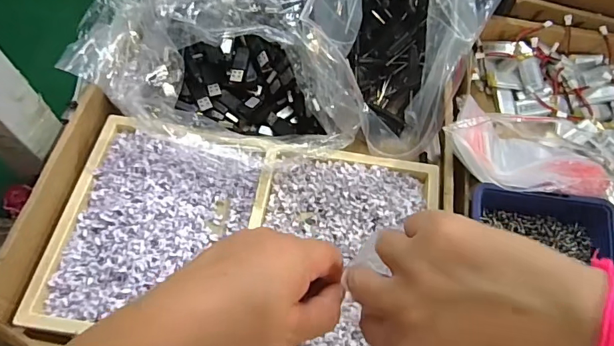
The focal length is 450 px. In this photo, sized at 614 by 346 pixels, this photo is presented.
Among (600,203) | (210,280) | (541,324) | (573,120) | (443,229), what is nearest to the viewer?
(541,324)

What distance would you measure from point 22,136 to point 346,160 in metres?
0.273

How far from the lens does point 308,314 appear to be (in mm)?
241

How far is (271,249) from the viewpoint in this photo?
23.9 centimetres

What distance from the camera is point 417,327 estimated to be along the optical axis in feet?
0.644

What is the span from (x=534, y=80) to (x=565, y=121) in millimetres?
54

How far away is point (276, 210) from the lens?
1.391ft

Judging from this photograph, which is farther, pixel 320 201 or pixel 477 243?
pixel 320 201

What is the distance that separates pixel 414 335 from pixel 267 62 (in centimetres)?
34.8

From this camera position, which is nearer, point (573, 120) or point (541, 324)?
point (541, 324)

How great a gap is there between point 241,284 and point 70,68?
310 mm

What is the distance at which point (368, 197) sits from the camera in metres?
0.416

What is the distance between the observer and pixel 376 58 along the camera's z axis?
1.598 feet

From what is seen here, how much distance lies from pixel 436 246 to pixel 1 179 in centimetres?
47.1

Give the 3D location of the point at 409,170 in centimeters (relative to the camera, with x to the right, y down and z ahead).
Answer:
(10.0, -0.3, 43.2)

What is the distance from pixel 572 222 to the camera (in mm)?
389

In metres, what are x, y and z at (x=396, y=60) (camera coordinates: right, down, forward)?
(0.099, -0.123, 0.486)

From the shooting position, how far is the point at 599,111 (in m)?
0.469

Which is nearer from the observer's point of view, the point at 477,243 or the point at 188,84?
the point at 477,243

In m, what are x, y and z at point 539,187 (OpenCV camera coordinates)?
(0.198, 0.012, 0.373)

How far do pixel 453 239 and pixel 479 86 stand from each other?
360 mm

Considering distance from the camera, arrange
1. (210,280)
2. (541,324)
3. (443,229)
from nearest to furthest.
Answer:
(541,324) < (443,229) < (210,280)

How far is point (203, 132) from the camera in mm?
416
